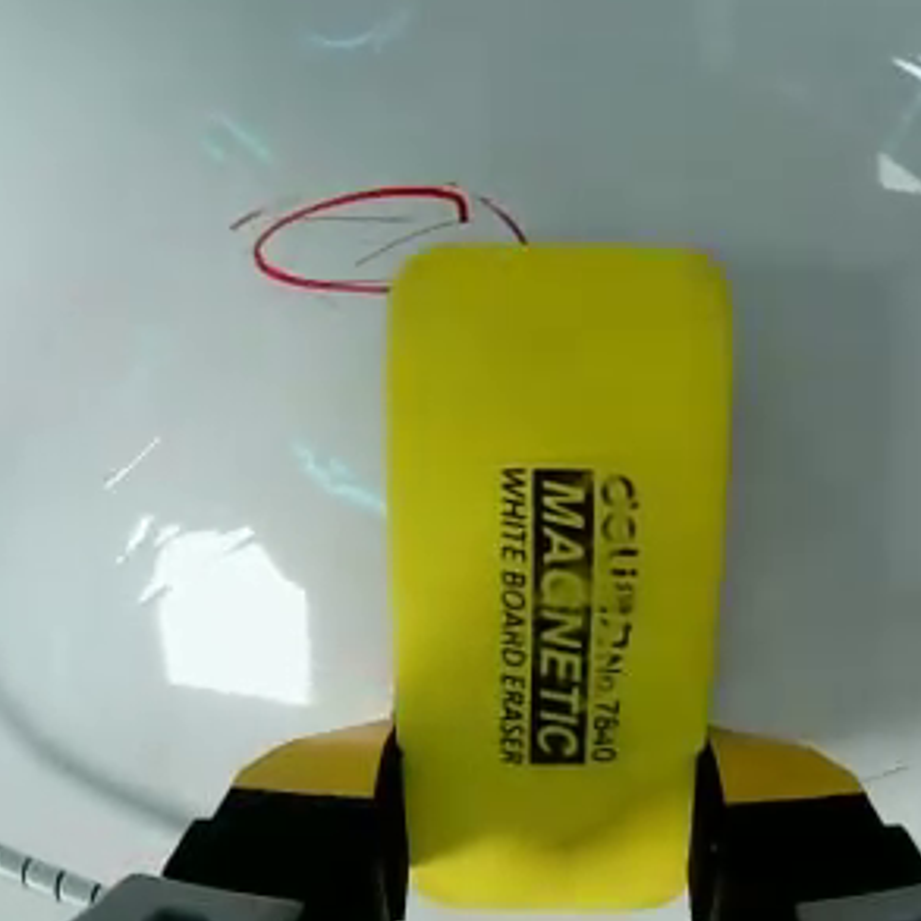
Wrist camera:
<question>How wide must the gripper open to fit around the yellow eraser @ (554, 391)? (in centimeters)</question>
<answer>4.3 cm.</answer>
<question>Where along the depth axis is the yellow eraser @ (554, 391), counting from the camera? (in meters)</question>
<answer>0.085 m.</answer>
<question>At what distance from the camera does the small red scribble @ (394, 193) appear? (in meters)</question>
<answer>0.119 m.</answer>
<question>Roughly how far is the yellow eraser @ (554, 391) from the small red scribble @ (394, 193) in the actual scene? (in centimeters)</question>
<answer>6.1 cm.</answer>
